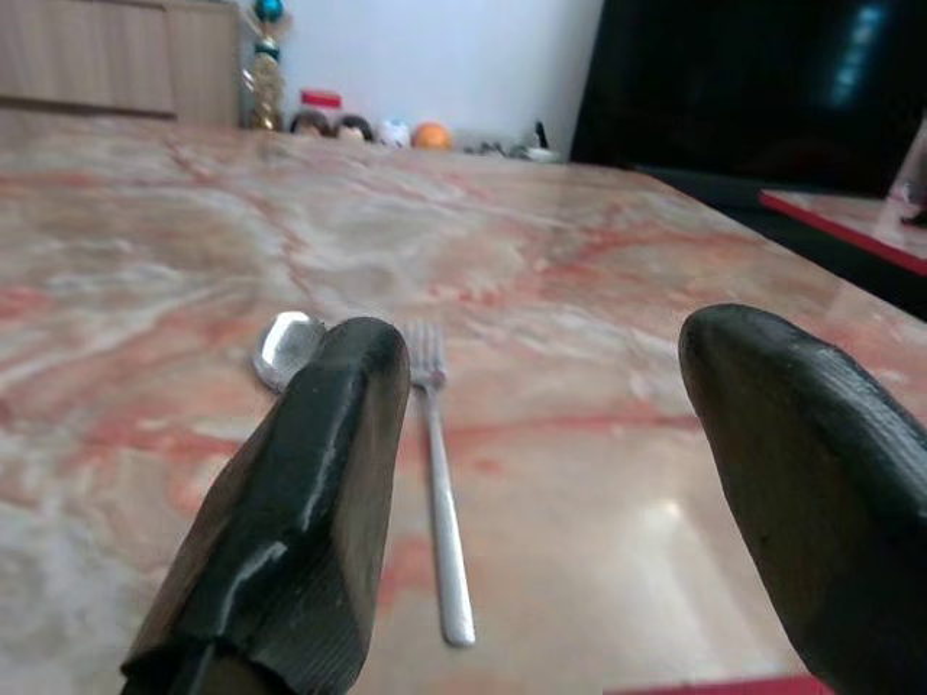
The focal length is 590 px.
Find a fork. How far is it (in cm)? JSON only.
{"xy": [423, 336], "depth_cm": 35.7}
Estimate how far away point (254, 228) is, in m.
0.50
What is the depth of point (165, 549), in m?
0.20
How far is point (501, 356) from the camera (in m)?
0.35
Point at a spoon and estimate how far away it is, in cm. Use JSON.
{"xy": [287, 346], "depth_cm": 30.0}
